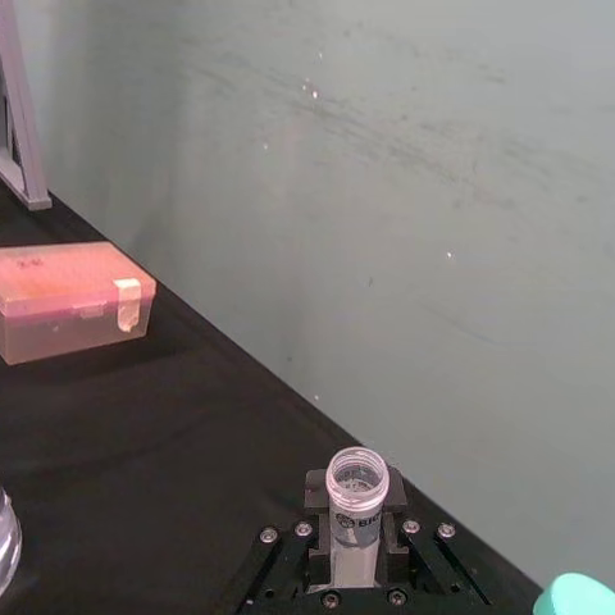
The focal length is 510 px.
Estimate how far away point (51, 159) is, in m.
1.331
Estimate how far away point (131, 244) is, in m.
1.181
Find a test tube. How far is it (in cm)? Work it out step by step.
Position in the image: (356, 479)
Edge pixels: (329, 517), (379, 517)
Size in the image = 379 - 329 = 50 px
True size ~ 1.4 cm
Depth = focal length * true size / size in the image = 510 * 1.4 / 50 = 14.3 cm
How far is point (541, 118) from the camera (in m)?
0.592
